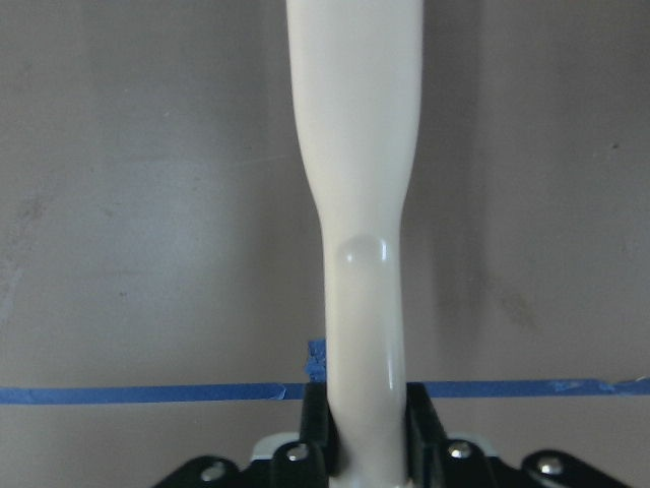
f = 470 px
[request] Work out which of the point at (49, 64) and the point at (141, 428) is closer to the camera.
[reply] The point at (49, 64).
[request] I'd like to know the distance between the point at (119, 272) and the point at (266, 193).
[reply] Approximately 9.3 cm.
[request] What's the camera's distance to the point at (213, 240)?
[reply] Approximately 25.2 cm.
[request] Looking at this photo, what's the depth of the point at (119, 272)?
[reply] Approximately 25.8 cm.
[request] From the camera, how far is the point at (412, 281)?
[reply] Approximately 25.2 cm.
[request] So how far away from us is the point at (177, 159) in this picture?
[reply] Approximately 24.5 cm.
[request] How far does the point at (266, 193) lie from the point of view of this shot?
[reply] Approximately 24.6 cm.
